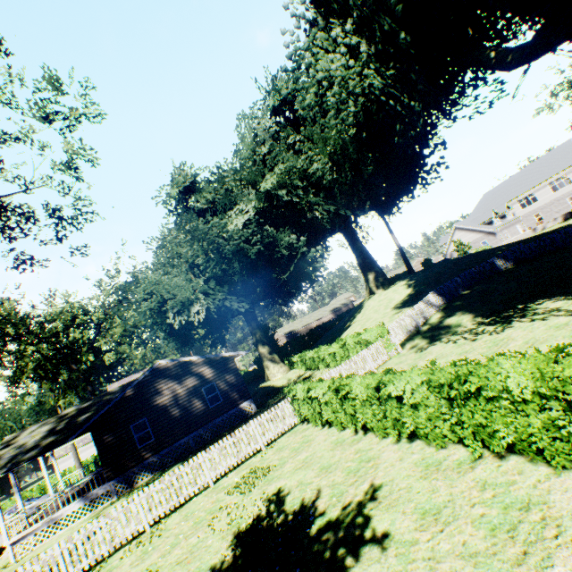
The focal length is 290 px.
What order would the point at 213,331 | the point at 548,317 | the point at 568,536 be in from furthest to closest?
1. the point at 213,331
2. the point at 548,317
3. the point at 568,536

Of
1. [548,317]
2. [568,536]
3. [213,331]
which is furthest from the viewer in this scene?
[213,331]

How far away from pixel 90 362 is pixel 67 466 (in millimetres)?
24458

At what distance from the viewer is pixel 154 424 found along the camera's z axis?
64.4 feet

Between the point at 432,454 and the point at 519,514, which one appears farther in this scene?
the point at 432,454

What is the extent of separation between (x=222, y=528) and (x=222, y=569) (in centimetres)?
181

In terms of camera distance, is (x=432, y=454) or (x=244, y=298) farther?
(x=244, y=298)

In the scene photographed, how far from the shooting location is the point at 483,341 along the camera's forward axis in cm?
1254

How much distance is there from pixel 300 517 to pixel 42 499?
34235mm

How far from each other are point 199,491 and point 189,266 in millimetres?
21588

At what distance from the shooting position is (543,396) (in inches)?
181

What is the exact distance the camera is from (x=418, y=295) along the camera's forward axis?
27984mm

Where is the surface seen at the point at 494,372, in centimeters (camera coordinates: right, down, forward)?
(389, 161, 533)

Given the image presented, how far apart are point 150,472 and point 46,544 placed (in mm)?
5561

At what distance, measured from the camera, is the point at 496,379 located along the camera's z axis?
531 cm

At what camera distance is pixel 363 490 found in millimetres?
6840

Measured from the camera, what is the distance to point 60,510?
1666cm

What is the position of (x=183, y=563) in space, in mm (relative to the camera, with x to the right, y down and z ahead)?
(-2705, 7334, 7559)

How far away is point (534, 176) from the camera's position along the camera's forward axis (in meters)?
51.8

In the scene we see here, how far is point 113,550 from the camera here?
412 inches

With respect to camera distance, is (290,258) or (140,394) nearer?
(140,394)

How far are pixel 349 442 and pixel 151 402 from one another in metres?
15.8

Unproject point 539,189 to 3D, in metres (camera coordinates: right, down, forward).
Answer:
(44.80, -17.14, 50.56)
